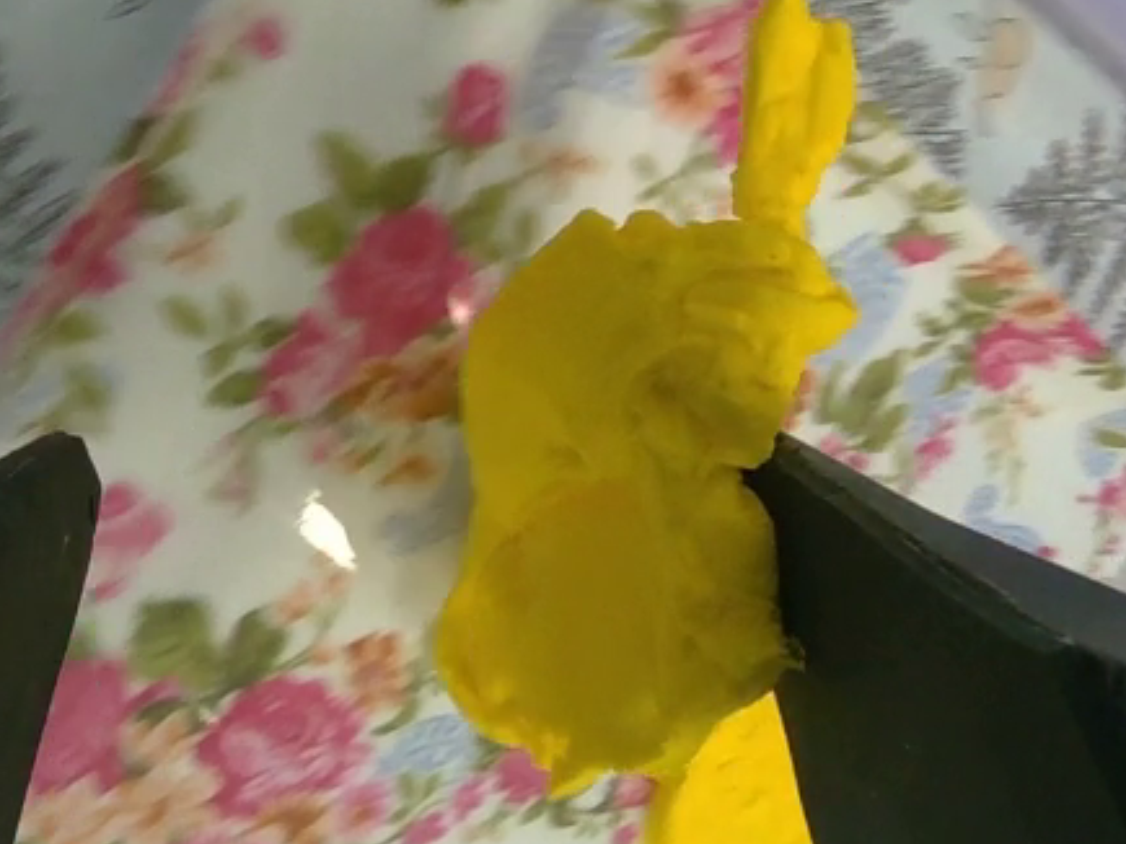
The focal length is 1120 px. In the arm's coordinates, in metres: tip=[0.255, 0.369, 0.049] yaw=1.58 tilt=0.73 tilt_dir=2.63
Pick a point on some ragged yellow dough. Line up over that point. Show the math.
Ragged yellow dough: pixel (609, 645)
Spot straight below the gripper: (316, 376)
Gap right in the image ~ 0.012 m
Gap up in the image ~ -0.013 m
Image right, in the arm's axes = (cos(yaw), sin(yaw)) = (cos(1.58), sin(1.58)) = (-0.009, 1.000)
Image up, in the arm's axes = (-sin(yaw), cos(yaw)) = (-1.000, -0.009)
Move = gap right * image right + gap up * image up = 0.012 * (-0.009, 1.000) + (-0.013) * (-1.000, -0.009) = (0.013, 0.012) m
Target = tip + move = (0.255, 0.369) + (0.013, 0.012) = (0.268, 0.381) m
Distance to move = sqrt(0.013**2 + 0.012**2) = 0.018 m
Lined up before the move (within 0.02 m)? 0.018 < 0.02, so yes
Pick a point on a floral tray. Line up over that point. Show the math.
Floral tray: pixel (456, 76)
Spot straight below the gripper: (316, 376)
Gap right in the image ~ 0.025 m
Gap up in the image ~ 0.048 m
Image right, in the arm's axes = (cos(yaw), sin(yaw)) = (cos(1.58), sin(1.58)) = (-0.009, 1.000)
Image up, in the arm's axes = (-sin(yaw), cos(yaw)) = (-1.000, -0.009)
Move = gap right * image right + gap up * image up = 0.025 * (-0.009, 1.000) + 0.048 * (-1.000, -0.009) = (-0.048, 0.025) m
Target = tip + move = (0.255, 0.369) + (-0.048, 0.025) = (0.207, 0.394) m
Distance to move = sqrt((-0.048)**2 + 0.025**2) = 0.054 m
Lined up before the move (within 0.02 m)? 0.054 >= 0.02, so no
